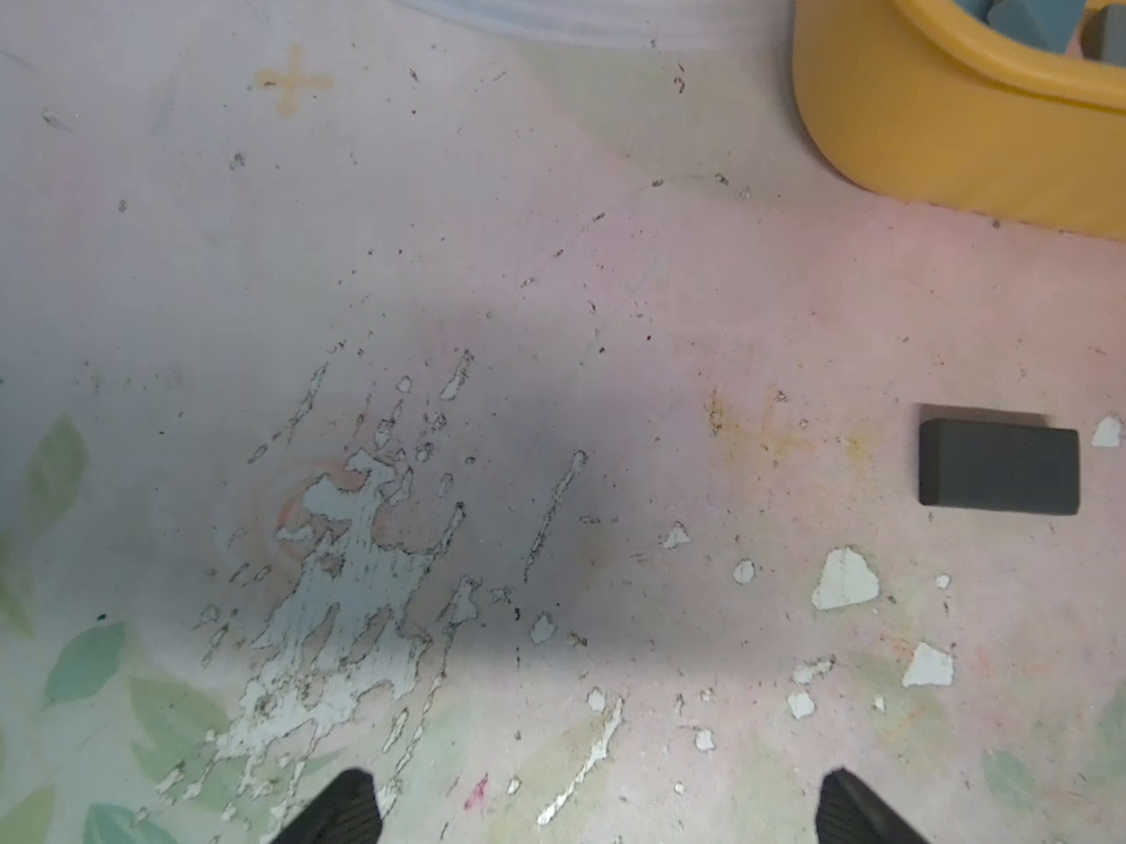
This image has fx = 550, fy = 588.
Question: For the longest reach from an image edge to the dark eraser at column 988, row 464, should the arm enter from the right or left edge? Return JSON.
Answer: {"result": "left"}

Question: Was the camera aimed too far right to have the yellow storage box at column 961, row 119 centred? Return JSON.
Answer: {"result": "no"}

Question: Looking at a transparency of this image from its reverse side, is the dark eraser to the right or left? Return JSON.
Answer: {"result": "left"}

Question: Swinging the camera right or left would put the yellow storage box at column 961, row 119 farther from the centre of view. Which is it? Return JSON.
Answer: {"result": "left"}

